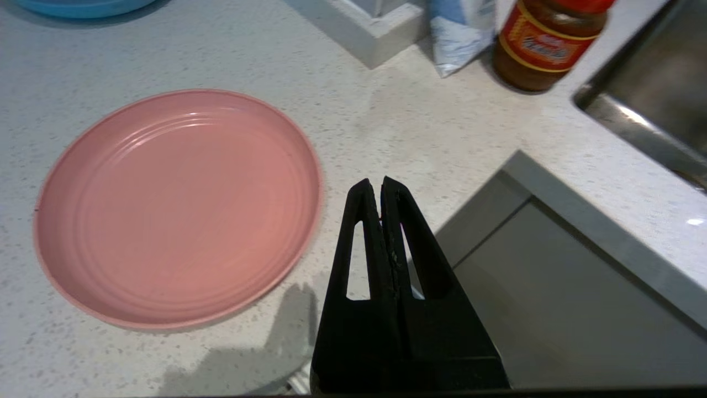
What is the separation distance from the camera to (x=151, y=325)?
23.0cm

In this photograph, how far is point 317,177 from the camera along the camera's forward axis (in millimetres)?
291

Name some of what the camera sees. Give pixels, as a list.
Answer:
- pink plate (177, 208)

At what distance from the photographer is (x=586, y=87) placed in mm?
391
